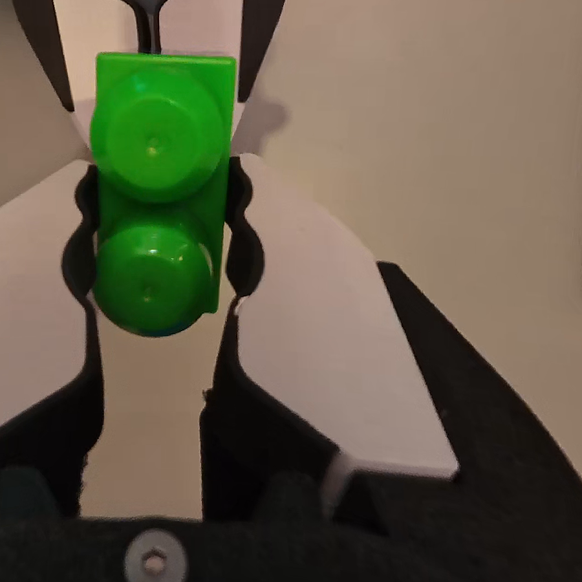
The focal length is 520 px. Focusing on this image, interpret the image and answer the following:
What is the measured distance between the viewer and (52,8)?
143mm

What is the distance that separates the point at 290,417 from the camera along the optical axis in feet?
0.238

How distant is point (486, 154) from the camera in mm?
388

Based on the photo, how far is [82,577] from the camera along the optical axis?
5.0 centimetres

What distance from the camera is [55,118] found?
0.344 m

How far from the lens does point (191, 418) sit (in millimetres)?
439

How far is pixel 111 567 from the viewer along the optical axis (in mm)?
51

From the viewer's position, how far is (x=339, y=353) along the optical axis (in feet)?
0.271

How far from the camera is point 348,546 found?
5.8cm
